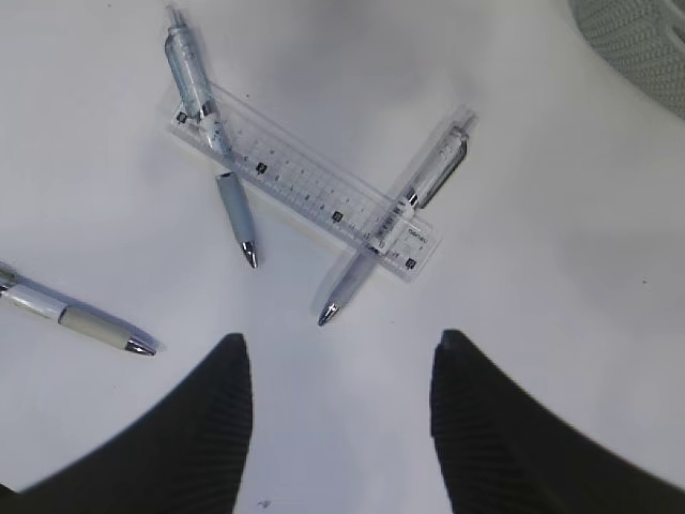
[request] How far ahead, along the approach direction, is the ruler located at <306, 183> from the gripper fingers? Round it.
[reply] Around 18 centimetres
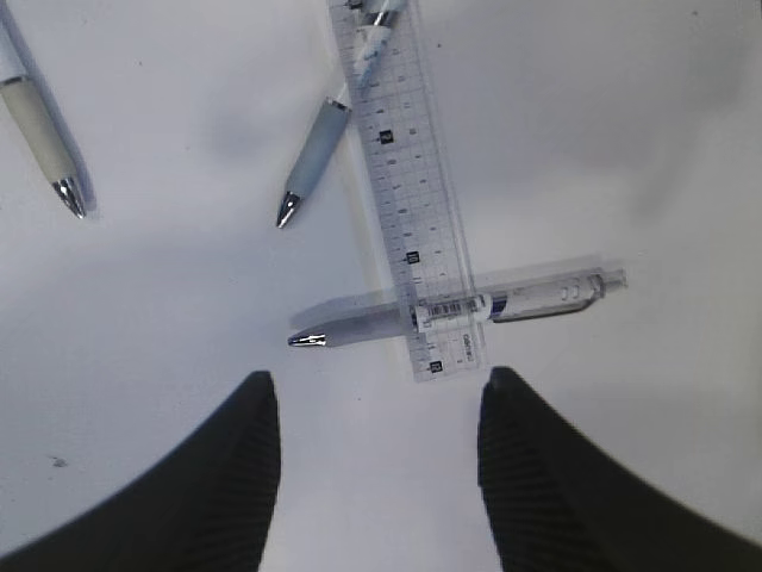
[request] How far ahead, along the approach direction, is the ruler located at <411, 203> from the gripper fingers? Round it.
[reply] Around 13 centimetres
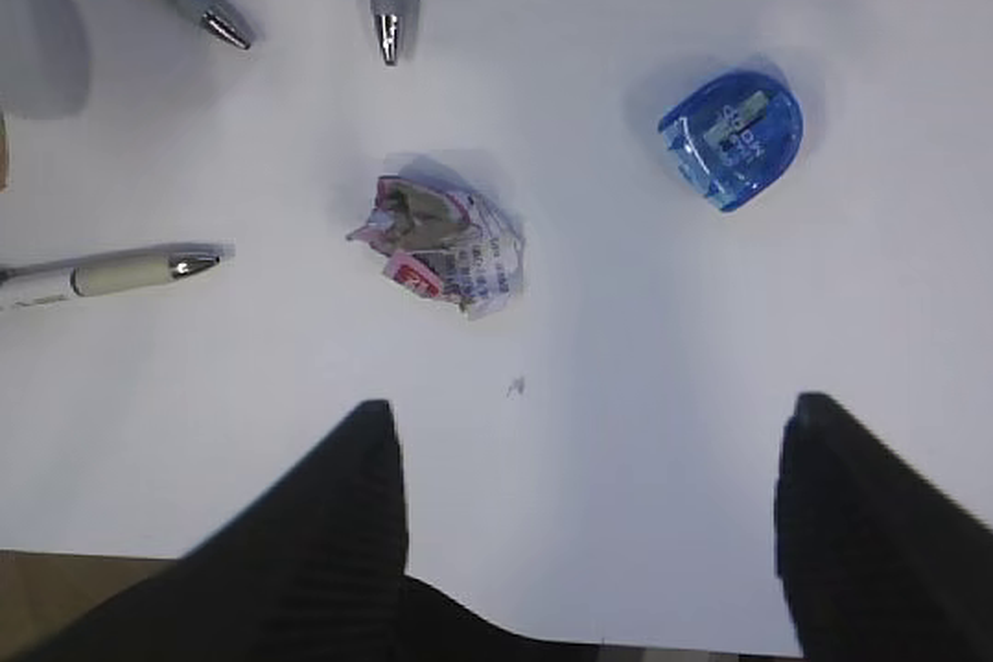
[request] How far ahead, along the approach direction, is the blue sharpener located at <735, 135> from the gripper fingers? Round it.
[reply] Around 16 centimetres
